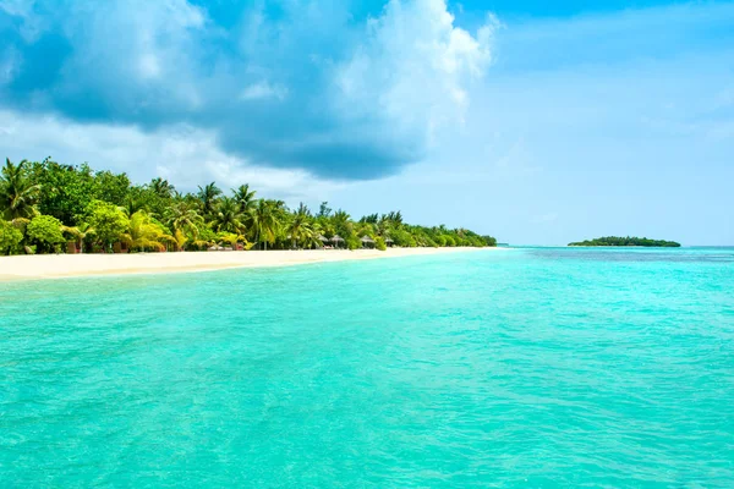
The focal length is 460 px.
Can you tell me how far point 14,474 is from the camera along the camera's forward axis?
13.7ft

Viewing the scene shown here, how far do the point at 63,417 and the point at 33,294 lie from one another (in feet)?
49.1

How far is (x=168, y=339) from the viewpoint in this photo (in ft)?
32.7

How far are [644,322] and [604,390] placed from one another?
7.88 meters

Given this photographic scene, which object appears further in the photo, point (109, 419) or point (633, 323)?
point (633, 323)

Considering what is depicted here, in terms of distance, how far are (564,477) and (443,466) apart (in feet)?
3.67

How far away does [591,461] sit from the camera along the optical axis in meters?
4.58

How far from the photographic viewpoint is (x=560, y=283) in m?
26.4

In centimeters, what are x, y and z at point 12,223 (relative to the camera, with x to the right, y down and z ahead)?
(-2449, -148, 3152)

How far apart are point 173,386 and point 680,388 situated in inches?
300

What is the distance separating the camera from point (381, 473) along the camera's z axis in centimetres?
430

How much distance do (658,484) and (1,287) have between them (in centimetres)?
2375

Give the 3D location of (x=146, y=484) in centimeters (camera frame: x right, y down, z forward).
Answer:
(-195, 212, 402)

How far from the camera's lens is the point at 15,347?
29.6 ft

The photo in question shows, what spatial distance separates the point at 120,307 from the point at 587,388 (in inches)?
525

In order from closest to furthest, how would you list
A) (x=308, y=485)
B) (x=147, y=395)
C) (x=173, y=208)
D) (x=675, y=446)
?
(x=308, y=485) → (x=675, y=446) → (x=147, y=395) → (x=173, y=208)

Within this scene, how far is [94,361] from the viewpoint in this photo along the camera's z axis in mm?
8062

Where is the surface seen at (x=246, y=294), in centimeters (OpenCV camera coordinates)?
(-494, 203, 1869)

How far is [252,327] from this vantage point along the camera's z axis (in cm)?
1153

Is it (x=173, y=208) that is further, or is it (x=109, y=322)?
(x=173, y=208)

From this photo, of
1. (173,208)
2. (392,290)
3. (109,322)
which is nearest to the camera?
(109,322)

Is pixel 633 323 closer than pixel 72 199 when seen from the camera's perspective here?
Yes

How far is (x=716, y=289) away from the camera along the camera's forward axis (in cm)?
2348
